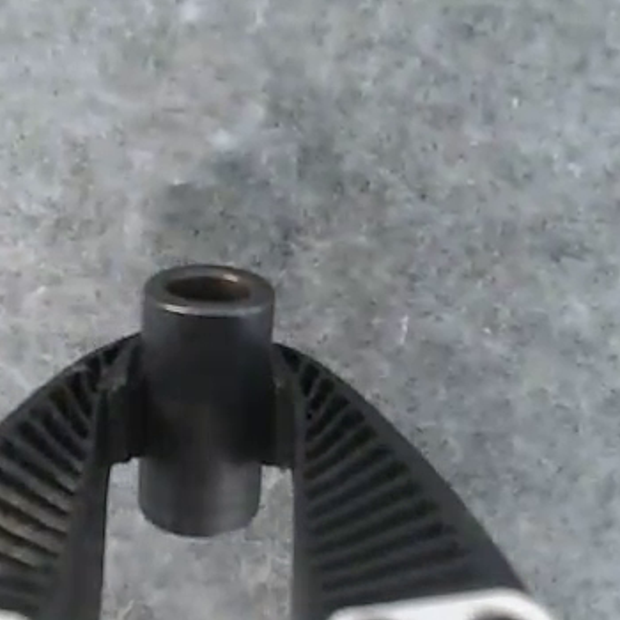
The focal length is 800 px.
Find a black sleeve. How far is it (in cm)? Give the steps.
Pixel: (201, 411)
Edge pixels: (201, 264), (211, 535)
Size in pixels = √((211 − 201)² + (535 − 264)²) = 271 px
True size ≈ 4.0 cm
Distance from the camera = focal length × true size / size in pixels = 800 × 4.0 / 271 = 11.8 cm
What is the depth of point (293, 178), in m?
0.14
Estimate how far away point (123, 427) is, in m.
0.11
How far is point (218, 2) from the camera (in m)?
0.14
